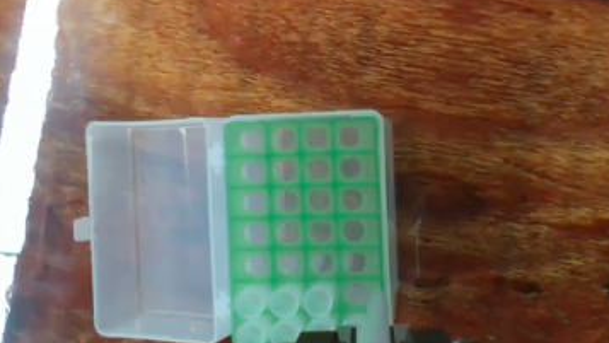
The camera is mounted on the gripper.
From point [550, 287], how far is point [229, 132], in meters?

about 0.261 meters

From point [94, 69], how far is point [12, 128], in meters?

about 0.073 meters

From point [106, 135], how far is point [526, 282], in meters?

about 0.297 meters

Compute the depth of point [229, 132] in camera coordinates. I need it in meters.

about 0.419 meters

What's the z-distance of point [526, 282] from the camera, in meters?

about 0.534 meters

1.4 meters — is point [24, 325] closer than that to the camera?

yes

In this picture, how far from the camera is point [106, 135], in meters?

about 0.481 meters

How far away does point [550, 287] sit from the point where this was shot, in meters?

about 0.532 meters

